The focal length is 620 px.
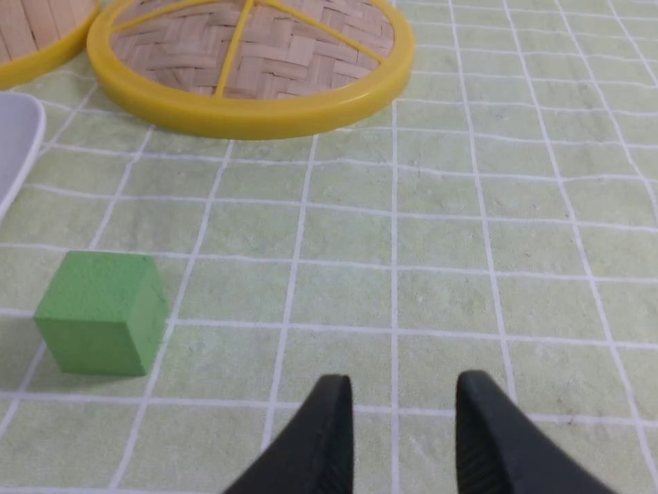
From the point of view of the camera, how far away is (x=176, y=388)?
0.828 ft

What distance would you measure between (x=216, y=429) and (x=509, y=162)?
0.23 metres

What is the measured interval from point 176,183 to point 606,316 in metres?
0.23

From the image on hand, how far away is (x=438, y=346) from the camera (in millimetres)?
268

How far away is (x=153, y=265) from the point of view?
256mm

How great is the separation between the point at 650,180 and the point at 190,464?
29.7cm

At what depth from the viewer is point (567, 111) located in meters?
0.41

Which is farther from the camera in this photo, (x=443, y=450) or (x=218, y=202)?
(x=218, y=202)

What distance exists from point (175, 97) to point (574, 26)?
1.113ft

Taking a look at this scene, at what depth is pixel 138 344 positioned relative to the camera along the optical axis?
0.25 meters

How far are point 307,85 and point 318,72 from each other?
0.02 m

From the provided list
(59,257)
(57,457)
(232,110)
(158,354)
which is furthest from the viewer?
(232,110)

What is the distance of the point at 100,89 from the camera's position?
1.368ft

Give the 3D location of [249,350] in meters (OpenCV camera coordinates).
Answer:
(-0.034, 0.044, 0.266)

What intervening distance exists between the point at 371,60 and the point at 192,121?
0.419 ft

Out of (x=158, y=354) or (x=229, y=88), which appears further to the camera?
(x=229, y=88)

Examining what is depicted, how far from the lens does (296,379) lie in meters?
0.26

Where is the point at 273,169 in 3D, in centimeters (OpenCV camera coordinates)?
(-3.2, -4.4, 35.9)

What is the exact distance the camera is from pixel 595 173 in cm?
36.2

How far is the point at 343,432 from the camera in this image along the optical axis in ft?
0.32

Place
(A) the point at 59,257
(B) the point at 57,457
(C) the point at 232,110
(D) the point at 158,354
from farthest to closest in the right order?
(C) the point at 232,110
(A) the point at 59,257
(D) the point at 158,354
(B) the point at 57,457

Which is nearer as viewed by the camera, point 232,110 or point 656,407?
point 656,407

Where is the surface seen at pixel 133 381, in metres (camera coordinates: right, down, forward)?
(-0.078, 0.054, 0.255)
